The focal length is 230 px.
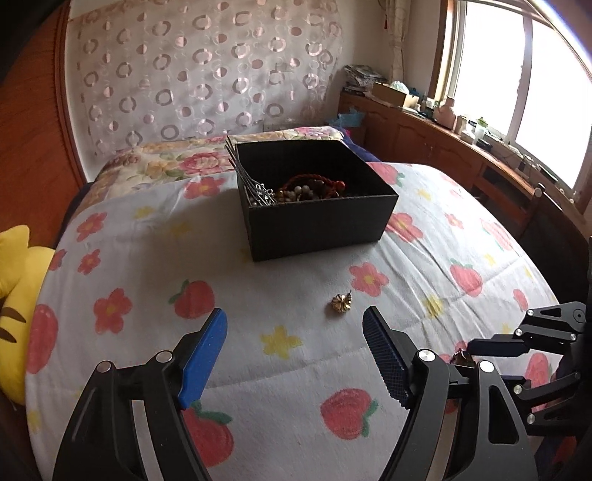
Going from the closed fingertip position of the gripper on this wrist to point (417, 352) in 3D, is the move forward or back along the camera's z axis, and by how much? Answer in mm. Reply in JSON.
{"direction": "back", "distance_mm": 59}

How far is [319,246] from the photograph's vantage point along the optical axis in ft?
0.645

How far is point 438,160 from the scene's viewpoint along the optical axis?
116.3 cm

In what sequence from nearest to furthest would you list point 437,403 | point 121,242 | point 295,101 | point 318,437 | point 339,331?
point 437,403 < point 318,437 < point 339,331 < point 121,242 < point 295,101

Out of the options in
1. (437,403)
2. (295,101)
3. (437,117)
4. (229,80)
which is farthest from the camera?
(295,101)

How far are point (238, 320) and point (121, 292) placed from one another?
111 mm

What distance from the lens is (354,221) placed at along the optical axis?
18.6cm

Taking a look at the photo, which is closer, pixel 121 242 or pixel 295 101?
pixel 121 242

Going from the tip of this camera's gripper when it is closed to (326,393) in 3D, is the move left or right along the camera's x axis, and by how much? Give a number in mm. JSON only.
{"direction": "right", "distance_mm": 20}

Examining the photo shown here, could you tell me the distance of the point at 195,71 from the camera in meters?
1.233

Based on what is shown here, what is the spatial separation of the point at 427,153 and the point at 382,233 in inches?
56.55

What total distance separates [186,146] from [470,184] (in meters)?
1.622

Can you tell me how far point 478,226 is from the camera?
267mm

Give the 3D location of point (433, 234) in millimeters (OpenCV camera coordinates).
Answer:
(168, -22, 240)

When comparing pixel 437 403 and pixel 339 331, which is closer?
pixel 437 403

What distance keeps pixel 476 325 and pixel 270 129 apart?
2.139m

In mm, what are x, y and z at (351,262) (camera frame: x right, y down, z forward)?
(50, 9, 198)

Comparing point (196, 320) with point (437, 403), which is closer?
point (437, 403)

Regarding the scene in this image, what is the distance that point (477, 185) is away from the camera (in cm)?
95.6

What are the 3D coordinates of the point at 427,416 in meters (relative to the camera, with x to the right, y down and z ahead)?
(0.037, 0.046, 0.043)

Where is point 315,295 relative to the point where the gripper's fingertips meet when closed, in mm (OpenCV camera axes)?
(16, -2, 41)

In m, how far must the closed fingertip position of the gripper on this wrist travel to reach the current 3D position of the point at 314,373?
0.044

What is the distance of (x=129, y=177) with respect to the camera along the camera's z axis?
2.460 ft

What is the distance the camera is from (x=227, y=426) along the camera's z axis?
0.100 meters

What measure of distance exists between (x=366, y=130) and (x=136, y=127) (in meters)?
1.961

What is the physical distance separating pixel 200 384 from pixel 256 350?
6.8cm

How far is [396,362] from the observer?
0.072 metres
